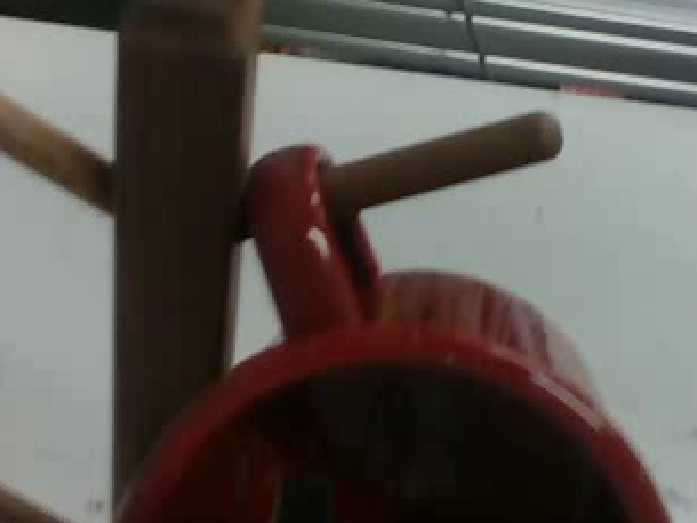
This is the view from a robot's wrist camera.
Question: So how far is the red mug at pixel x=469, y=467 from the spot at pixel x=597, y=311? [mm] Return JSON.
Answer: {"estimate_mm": 390}

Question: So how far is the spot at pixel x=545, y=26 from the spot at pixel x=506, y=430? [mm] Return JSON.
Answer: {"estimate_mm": 703}

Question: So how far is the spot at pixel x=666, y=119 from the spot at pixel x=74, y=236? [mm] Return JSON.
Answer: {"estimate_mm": 331}

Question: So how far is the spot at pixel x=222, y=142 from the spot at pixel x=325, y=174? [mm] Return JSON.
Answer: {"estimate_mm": 20}

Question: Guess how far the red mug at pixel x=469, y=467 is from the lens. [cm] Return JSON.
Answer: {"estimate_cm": 27.1}

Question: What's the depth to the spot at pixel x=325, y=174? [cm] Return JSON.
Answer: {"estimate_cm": 24.4}

